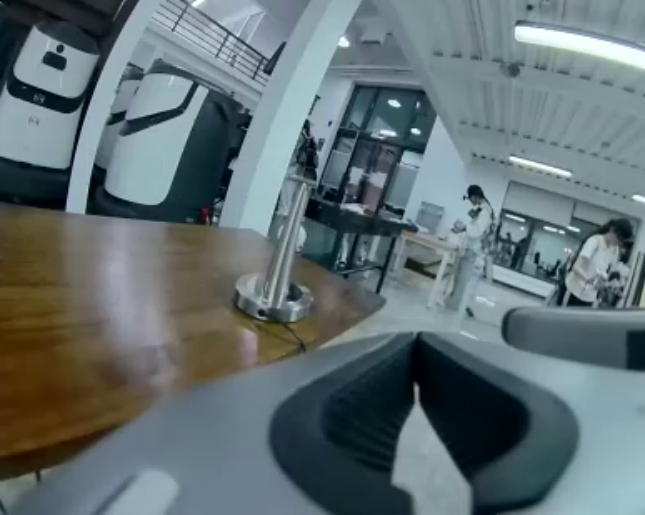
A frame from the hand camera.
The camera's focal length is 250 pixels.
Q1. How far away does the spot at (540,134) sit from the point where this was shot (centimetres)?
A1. 233.8

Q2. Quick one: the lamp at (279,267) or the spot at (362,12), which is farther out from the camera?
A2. spot at (362,12)

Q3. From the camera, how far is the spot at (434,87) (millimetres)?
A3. 2286

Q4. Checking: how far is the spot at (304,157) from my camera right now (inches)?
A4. 134.1

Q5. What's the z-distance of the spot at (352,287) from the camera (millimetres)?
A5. 747

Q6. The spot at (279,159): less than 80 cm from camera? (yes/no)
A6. No

